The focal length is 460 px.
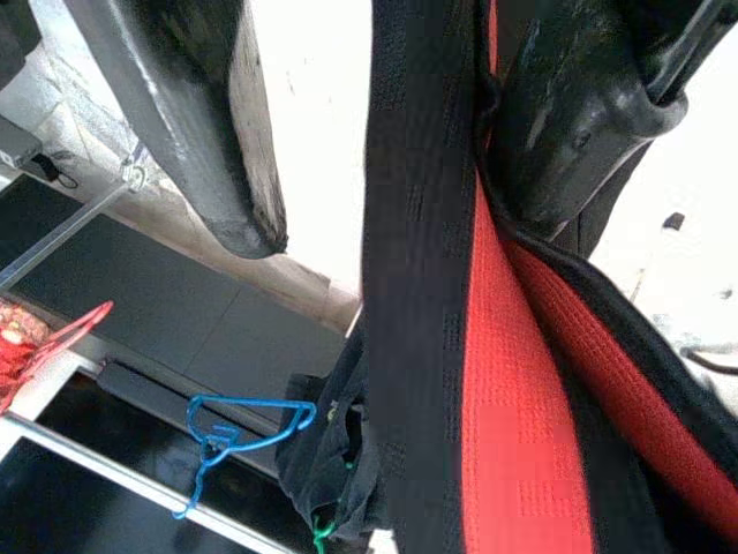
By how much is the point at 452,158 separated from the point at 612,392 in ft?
0.142

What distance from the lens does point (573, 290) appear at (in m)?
0.070

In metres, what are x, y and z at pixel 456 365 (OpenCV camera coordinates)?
(0.012, 0.012, 0.065)

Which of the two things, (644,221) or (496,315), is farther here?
(644,221)

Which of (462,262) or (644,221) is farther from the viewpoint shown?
(644,221)

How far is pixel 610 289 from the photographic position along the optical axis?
0.067 metres

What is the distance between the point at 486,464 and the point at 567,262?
0.105 feet

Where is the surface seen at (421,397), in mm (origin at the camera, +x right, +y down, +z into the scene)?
(7, 16, 64)

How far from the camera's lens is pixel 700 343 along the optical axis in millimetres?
1120

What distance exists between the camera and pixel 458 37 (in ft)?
0.236

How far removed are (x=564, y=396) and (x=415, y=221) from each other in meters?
0.035

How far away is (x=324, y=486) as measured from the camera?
70.2 cm

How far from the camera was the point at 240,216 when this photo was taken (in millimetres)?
76

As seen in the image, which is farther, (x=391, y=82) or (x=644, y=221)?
(x=644, y=221)

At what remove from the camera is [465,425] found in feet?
0.208

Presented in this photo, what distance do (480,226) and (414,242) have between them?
0.039 ft

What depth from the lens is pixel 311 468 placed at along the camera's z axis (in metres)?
0.731

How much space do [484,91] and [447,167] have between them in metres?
0.018

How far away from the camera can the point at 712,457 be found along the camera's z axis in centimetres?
6.0

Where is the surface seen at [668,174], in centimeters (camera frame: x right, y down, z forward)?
(54.6, -19.7, 82.7)

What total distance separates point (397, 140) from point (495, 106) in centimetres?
2.0
